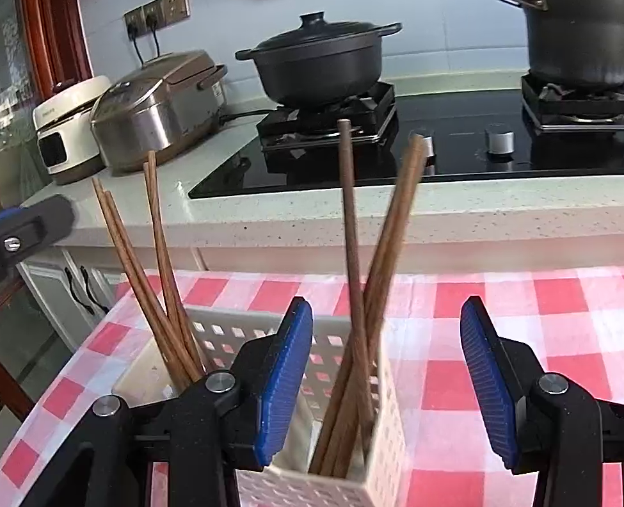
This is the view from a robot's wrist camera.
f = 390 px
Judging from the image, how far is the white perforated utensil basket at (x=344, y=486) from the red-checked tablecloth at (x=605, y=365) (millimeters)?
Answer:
About 266 mm
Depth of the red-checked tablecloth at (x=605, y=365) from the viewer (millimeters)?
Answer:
About 275 mm
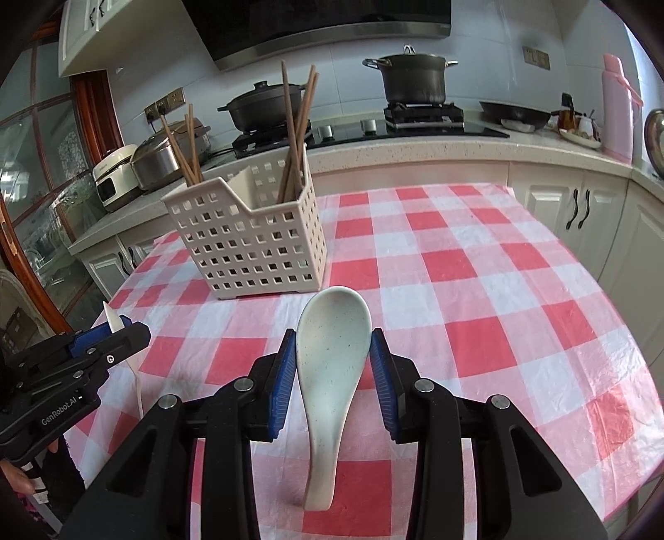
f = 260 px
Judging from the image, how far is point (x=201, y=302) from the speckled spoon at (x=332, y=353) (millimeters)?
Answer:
About 261 mm
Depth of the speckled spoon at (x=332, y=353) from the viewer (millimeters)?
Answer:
About 116 mm
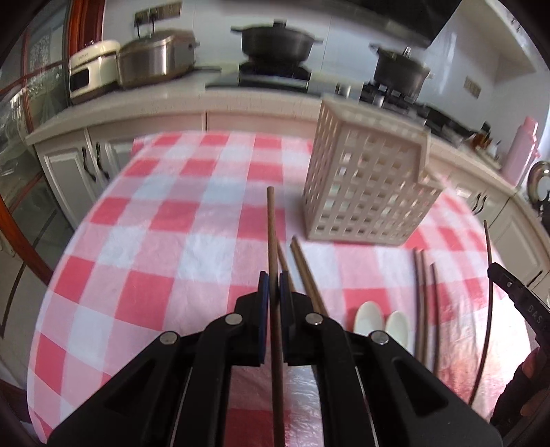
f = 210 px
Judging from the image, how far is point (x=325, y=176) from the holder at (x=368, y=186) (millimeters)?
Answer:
About 43 mm
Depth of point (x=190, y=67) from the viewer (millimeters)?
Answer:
About 607 mm
